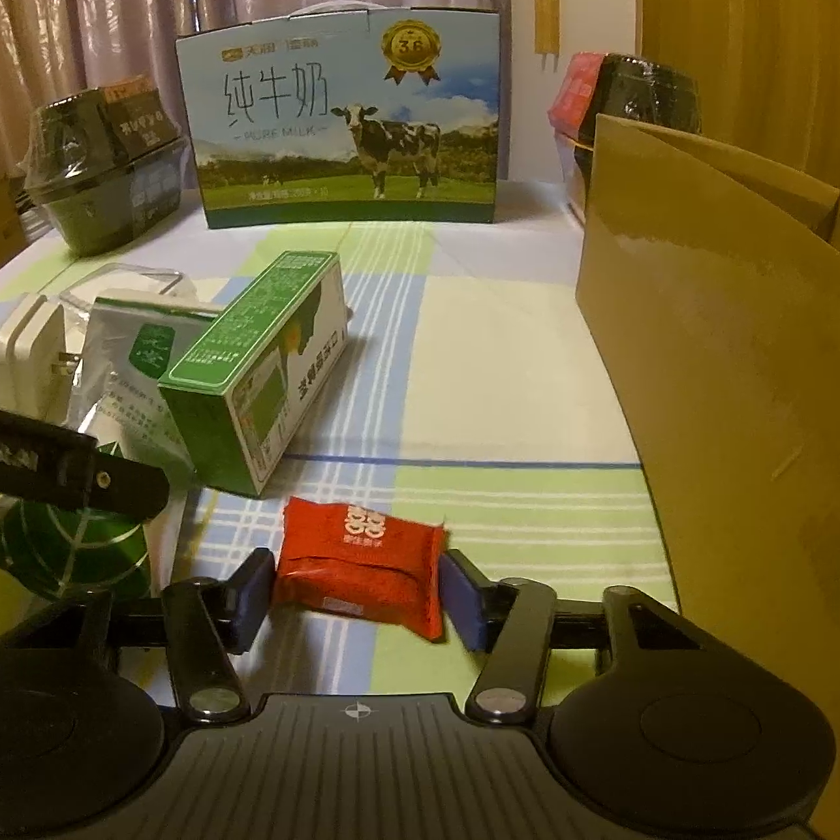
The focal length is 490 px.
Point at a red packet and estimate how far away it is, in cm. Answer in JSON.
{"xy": [352, 561], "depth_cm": 15.4}
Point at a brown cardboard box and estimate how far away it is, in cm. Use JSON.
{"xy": [730, 296], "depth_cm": 11.3}
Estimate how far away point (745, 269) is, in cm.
10.2
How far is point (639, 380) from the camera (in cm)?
19.7
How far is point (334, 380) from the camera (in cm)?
24.9
